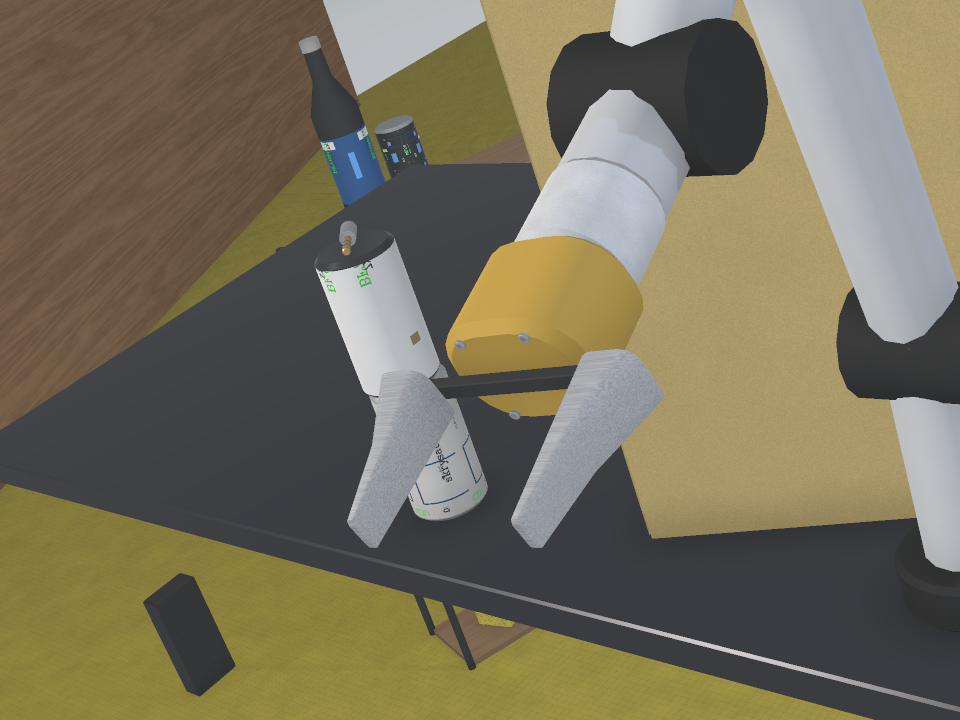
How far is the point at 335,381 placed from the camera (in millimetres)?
1596

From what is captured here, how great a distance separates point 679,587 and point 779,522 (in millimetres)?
90

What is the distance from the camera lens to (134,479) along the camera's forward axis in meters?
1.54

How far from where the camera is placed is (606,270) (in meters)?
0.63

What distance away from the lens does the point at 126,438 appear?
163.6 cm

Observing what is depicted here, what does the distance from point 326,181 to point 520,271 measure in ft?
16.47

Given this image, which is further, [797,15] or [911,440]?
[911,440]

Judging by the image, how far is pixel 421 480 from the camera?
125.0 cm

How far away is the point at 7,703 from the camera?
3024mm

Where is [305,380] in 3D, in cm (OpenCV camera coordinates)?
(-18.6, 2.2, 162.4)

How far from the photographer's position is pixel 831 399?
104.0cm

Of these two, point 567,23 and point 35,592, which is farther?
point 35,592

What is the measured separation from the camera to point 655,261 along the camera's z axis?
1.03 m

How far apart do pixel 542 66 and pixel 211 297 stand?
41.52 inches

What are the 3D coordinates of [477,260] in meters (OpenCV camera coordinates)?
(-0.003, -0.116, 1.780)

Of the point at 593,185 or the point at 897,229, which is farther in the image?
the point at 897,229

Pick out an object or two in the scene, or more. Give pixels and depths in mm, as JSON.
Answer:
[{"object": "plug", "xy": [347, 236], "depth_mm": 1187}]

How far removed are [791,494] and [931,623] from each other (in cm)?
16.2
